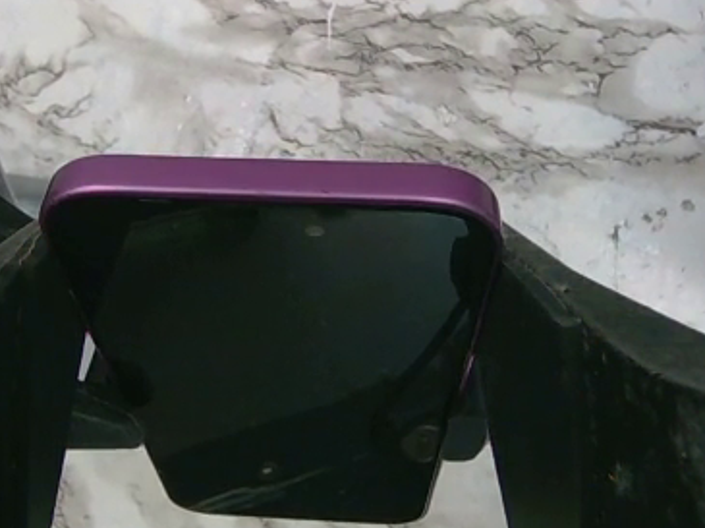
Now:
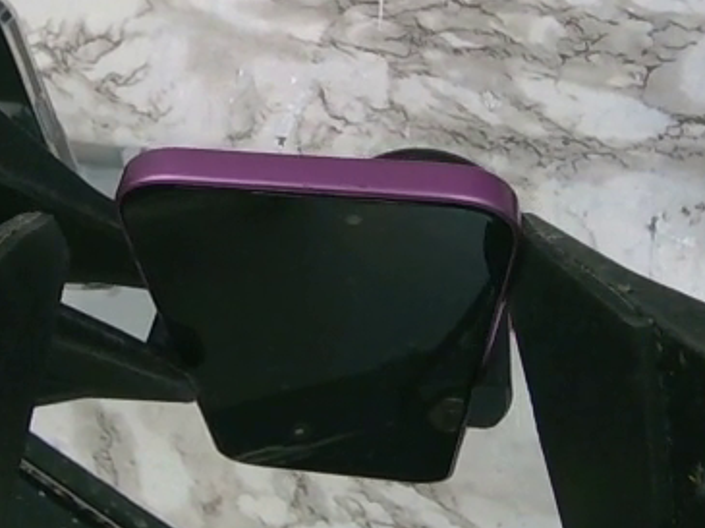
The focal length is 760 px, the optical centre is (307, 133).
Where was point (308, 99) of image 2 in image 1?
[258, 123]
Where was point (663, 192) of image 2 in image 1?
[623, 200]
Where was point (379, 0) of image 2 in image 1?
[327, 19]
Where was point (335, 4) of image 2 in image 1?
[282, 25]
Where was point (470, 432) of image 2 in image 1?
[446, 465]
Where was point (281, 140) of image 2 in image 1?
hidden
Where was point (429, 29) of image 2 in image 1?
[379, 46]
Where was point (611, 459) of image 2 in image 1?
on the gripper
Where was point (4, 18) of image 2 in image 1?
out of view
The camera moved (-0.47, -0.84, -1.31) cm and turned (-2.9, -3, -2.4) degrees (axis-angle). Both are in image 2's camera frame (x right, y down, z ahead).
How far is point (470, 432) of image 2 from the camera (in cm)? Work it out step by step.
In image 1: (446, 465)
Lens distortion: small
With the camera's turn undone = (446, 465) rotated by (2.9, 3, 2.4) degrees = (471, 430)
Parallax in y = 430 - 432 = -2 px, too small to triangulate
Estimated depth ≈ 36.8 cm
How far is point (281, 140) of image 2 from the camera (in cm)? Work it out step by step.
In image 1: hidden, so can't triangulate
Estimated depth ≈ 42.0 cm
